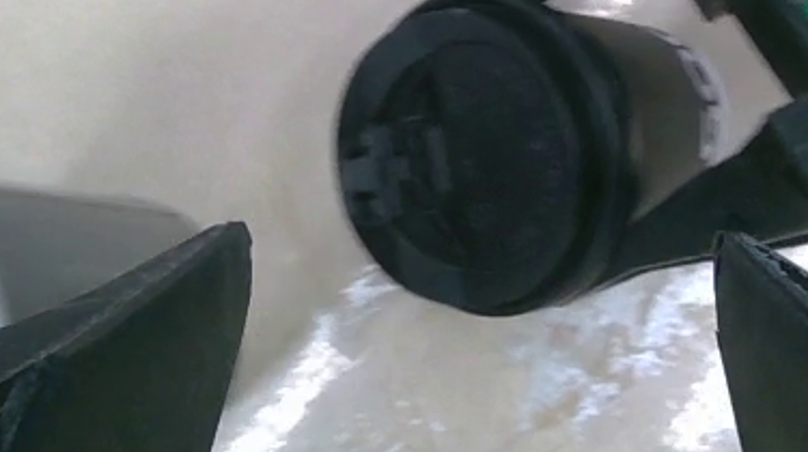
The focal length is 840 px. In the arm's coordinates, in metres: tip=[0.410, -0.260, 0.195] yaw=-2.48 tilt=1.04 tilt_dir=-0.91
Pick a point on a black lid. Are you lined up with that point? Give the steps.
Black lid: at (479, 153)
Where the gripper would land, going straight down: (488, 256)
Gap right in the image ≈ -0.003 m
Gap up in the image ≈ 0.025 m
Image right, in the arm's axes = (cos(yaw), sin(yaw)) = (cos(-2.48), sin(-2.48)) = (-0.789, -0.614)
Image up, in the arm's axes = (-sin(yaw), cos(yaw)) = (0.614, -0.789)
Move = gap right * image right + gap up * image up = -0.003 * (-0.789, -0.614) + 0.025 * (0.614, -0.789) = (0.018, -0.018) m
New position = tip + move = (0.410, -0.260) + (0.018, -0.018) = (0.428, -0.278) m
Length of the move = sqrt(0.018^2 + (-0.018)^2) = 0.025 m
Lined up (within 0.02 m)? 0.025 >= 0.02, so no
